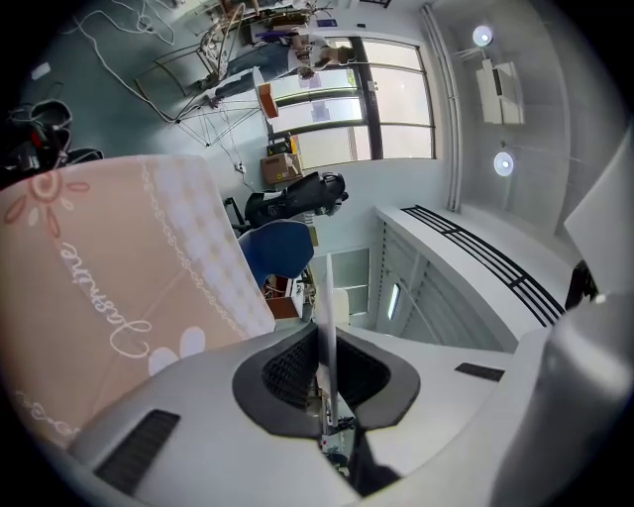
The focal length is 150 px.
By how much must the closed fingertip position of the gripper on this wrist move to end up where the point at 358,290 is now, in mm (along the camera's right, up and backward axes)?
(1372, -1284, -4904)

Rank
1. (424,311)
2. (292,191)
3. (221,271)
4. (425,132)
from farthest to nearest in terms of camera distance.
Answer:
(425,132)
(424,311)
(292,191)
(221,271)

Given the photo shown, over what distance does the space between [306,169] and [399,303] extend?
12.203 ft

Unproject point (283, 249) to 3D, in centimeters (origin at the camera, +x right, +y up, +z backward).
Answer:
(-23.9, 2.3, -101.2)

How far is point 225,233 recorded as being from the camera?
35.4 centimetres

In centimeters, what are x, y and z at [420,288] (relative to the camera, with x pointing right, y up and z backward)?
(191.1, -68.2, -244.1)

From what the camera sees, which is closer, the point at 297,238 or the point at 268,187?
the point at 297,238

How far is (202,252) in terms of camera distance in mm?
269

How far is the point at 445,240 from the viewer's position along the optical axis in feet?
5.996

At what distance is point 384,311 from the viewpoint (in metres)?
4.563

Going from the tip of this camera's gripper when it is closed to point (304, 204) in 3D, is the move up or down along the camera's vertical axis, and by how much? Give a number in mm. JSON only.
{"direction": "up", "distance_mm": 393}

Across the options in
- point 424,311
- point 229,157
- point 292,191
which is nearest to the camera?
point 292,191

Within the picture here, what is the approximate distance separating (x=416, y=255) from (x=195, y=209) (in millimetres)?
2669

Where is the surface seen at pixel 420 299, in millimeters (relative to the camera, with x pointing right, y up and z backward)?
(1938, -900, -2447)

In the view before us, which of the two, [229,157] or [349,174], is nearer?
[229,157]

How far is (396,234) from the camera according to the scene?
124.44 inches

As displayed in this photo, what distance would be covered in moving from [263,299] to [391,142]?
435.8cm

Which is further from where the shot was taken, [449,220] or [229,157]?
[449,220]

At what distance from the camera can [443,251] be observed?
1.637 metres

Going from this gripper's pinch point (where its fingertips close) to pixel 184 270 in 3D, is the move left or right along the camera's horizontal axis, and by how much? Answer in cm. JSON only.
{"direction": "left", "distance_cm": 25.2}

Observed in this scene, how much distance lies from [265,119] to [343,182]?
3.305 meters

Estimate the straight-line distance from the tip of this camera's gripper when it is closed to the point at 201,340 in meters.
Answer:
0.278

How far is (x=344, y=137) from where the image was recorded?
9.837ft

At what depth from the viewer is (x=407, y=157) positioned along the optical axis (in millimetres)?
3035

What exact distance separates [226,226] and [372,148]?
156.56 inches

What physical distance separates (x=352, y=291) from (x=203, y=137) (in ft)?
17.213

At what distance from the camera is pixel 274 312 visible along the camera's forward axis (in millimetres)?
1633
